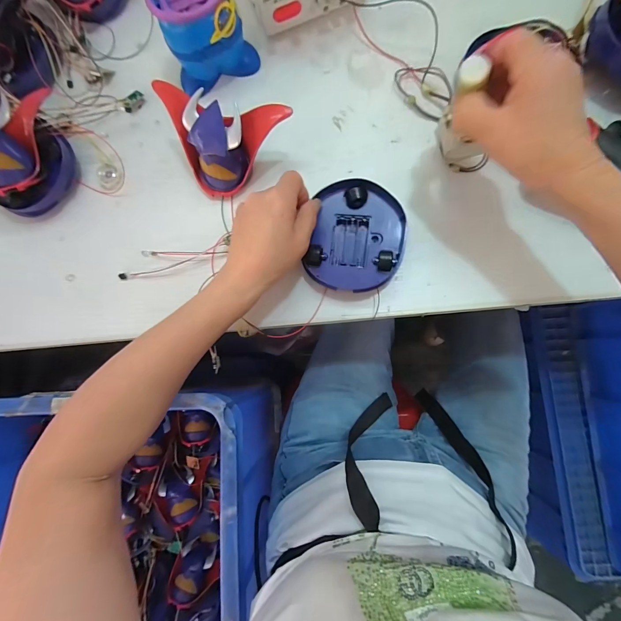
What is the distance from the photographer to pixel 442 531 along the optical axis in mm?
307

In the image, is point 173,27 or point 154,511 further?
point 154,511

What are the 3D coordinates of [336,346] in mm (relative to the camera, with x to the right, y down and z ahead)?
(43, 59, 515)

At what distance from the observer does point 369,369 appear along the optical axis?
51.2 cm

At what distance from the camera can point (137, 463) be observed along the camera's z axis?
1.744 ft

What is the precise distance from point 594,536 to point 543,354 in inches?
14.01

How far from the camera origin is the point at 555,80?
0.21 meters

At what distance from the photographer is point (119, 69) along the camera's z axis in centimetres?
38.1

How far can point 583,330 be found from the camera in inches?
24.98

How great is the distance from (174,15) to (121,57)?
127 mm

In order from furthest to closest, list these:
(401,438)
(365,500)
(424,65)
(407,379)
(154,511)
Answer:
1. (407,379)
2. (154,511)
3. (401,438)
4. (424,65)
5. (365,500)

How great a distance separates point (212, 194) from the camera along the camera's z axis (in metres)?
0.35

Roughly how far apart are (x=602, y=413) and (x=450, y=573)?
1.989 ft

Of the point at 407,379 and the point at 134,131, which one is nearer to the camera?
the point at 134,131

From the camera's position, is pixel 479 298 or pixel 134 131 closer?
pixel 479 298

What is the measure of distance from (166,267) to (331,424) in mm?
294

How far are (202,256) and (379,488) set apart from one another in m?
0.31

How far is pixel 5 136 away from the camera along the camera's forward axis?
31.2cm

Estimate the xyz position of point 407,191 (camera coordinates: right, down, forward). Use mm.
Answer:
(106, -130, 342)

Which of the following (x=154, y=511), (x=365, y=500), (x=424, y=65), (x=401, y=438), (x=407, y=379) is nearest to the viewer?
(x=365, y=500)

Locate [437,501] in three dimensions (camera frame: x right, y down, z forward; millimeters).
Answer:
(132, 198, 324)

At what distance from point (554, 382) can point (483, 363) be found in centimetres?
26.6

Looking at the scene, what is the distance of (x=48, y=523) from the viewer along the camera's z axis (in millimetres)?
206
